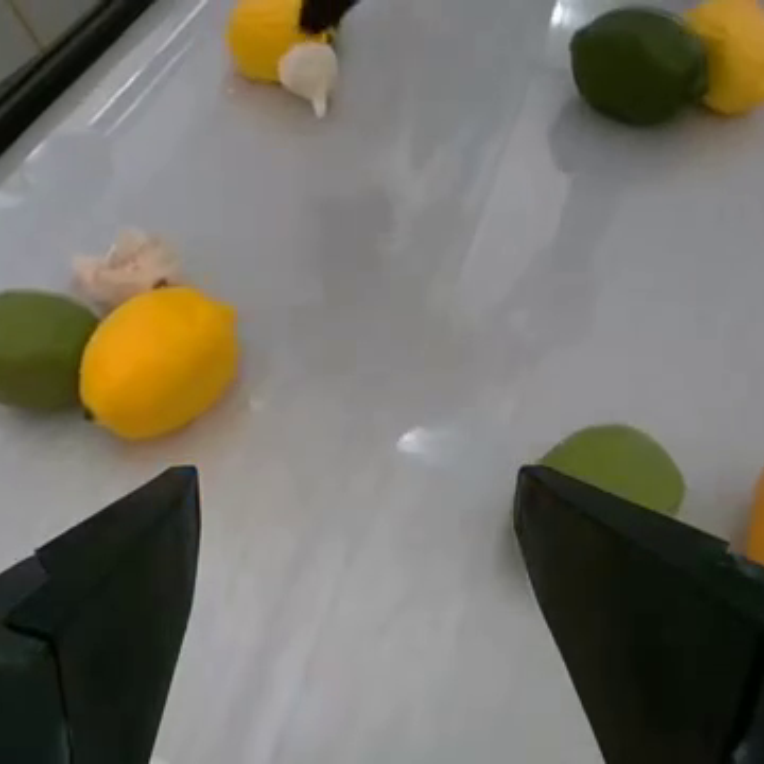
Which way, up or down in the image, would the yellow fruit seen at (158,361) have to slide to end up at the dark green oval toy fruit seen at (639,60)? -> up
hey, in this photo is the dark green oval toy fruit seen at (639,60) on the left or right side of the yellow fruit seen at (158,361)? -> right
